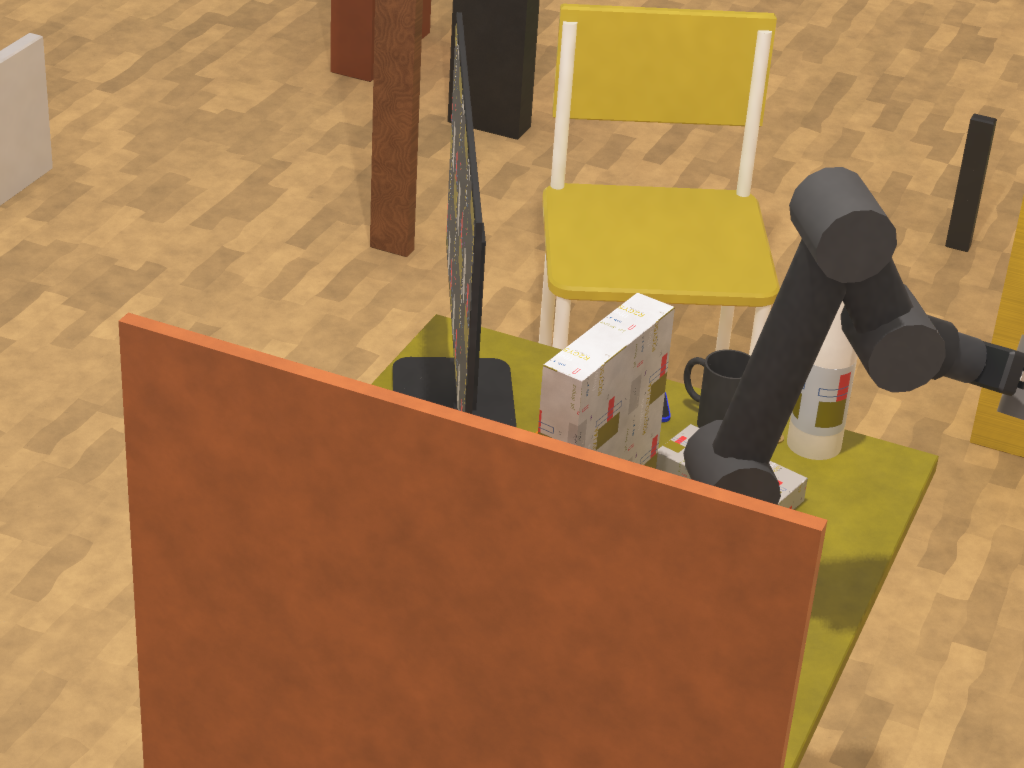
Please verify whether the lens is less than 1 meter from the monitor seen at column 463, row 284. Write 1 for yes and 0 for no.
0
how far is pixel column 779, row 469 from the monitor seen at column 463, row 284 in real life
Measure in m. Just the number.
0.50
How far away from the viewer does pixel column 379, row 705 sit? Measure in m. Just the number.
2.39
Let me know the depth of pixel column 43, row 558. Measure in m. Just the number.
3.86
